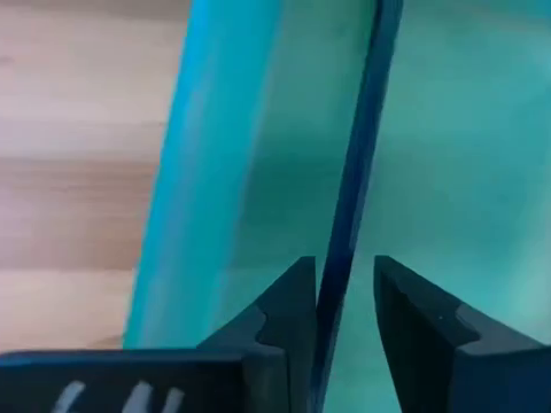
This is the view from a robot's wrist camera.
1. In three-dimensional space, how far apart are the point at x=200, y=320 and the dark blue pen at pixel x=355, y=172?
roughly 6.6 centimetres
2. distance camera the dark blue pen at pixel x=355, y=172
roughly 11.2 centimetres
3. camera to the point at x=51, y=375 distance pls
roughly 3.7 centimetres
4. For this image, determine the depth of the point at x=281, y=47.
roughly 11.0 centimetres
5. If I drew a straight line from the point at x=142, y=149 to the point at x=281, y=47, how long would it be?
roughly 5.1 centimetres
